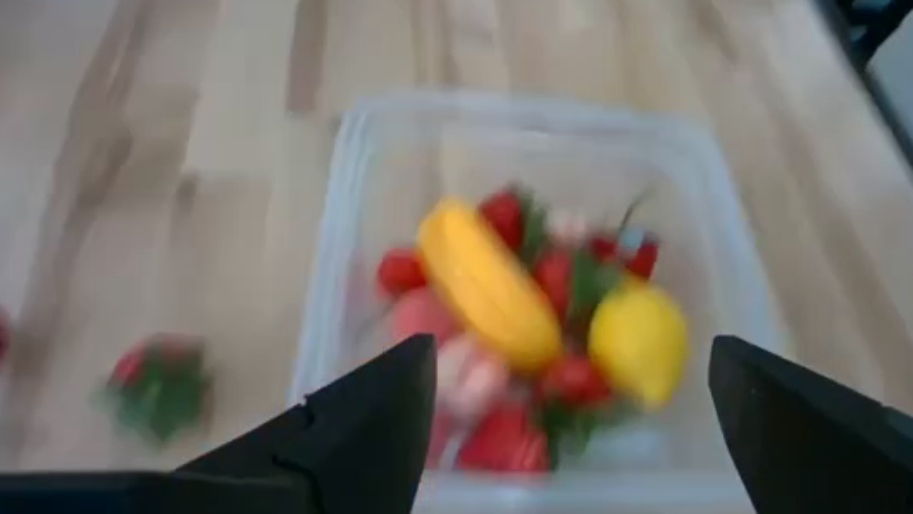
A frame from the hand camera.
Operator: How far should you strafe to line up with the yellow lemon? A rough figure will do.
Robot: 37 millimeters right
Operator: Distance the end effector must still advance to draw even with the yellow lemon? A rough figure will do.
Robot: ~111 millimeters
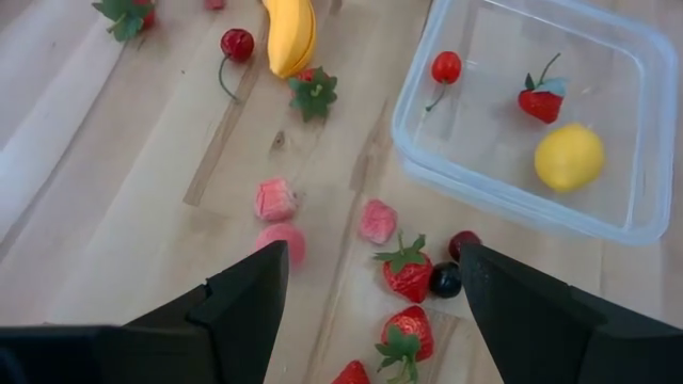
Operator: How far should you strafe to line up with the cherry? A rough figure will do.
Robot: 69 millimeters right
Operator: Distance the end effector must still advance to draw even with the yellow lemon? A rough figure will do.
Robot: ~137 millimeters
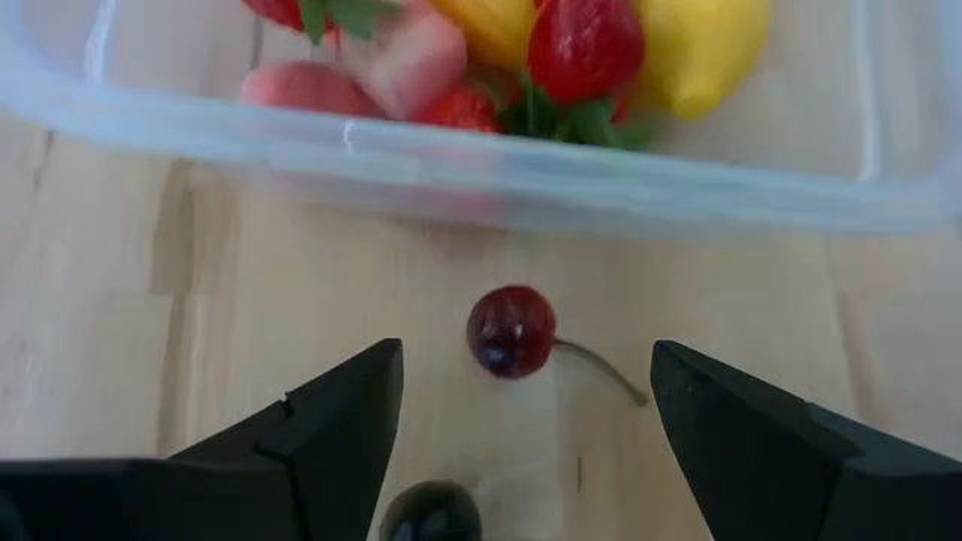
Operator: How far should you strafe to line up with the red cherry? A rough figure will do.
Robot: 4 millimeters left
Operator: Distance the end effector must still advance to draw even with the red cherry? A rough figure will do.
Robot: ~10 millimeters
